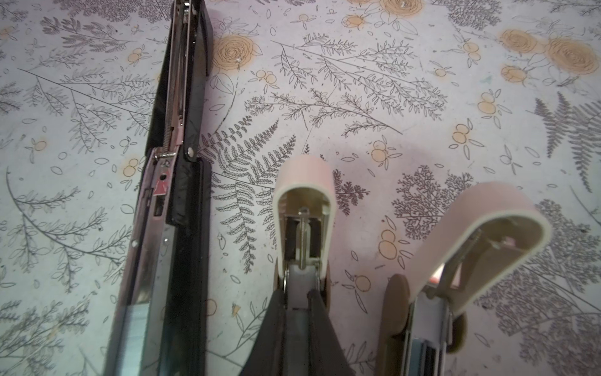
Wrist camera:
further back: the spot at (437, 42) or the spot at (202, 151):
the spot at (437, 42)
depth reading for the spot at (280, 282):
3.9 inches
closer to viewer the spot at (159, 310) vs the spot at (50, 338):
the spot at (159, 310)
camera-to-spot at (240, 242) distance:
5.2 inches
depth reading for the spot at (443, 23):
7.7 inches
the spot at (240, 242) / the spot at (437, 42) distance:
8.9 inches
